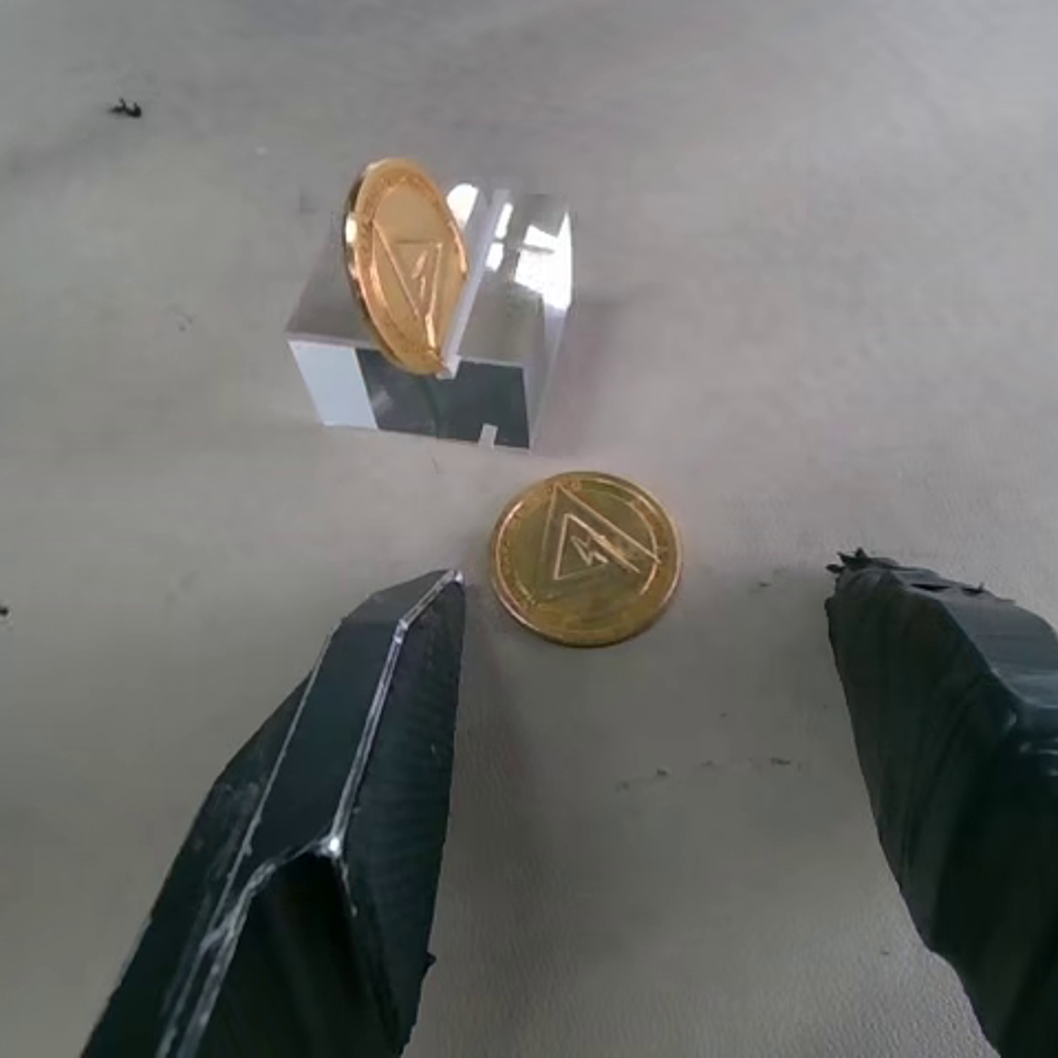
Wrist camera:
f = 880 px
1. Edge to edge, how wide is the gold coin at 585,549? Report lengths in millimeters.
23 millimeters
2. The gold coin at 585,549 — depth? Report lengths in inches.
4.2 inches
